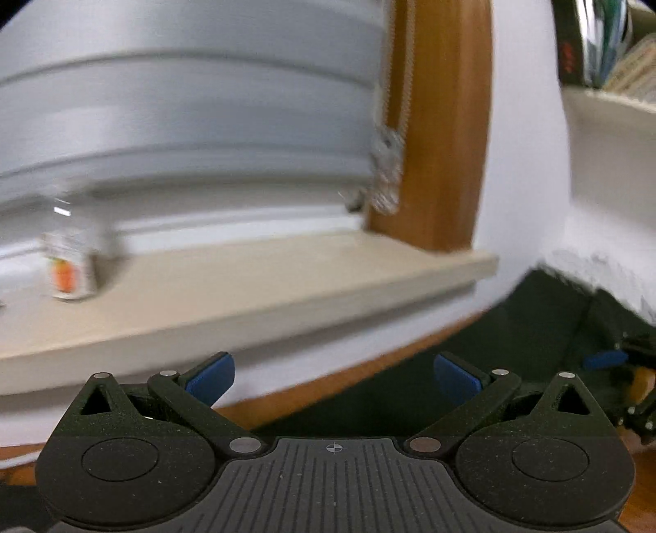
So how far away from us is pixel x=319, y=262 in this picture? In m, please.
0.252 meters.
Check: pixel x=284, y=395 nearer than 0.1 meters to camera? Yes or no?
No.
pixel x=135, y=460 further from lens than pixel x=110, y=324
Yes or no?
No.
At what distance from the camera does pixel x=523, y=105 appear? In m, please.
0.367 meters.
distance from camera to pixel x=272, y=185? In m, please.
0.296 meters.
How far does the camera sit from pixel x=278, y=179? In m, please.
0.290 meters.
